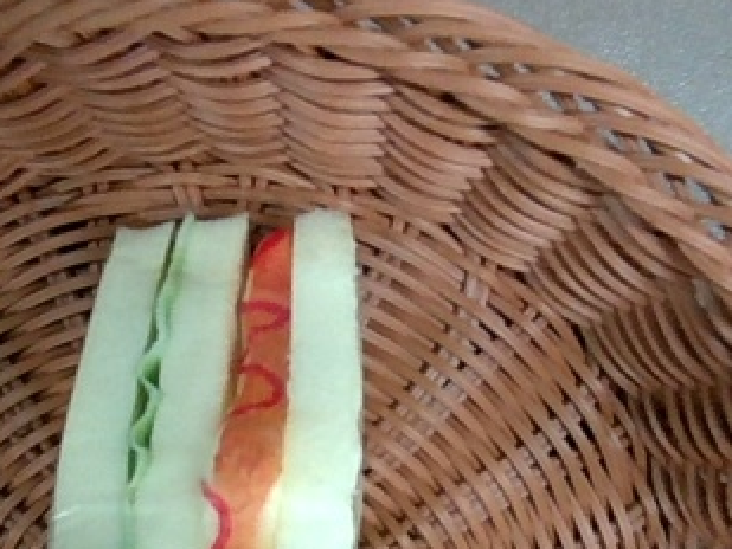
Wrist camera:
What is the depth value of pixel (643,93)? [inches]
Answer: 6
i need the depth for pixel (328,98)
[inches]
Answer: 6
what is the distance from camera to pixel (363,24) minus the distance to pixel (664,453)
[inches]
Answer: -2
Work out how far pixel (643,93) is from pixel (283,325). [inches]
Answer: 3
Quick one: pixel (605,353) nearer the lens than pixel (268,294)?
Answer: no
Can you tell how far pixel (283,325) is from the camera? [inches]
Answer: 6
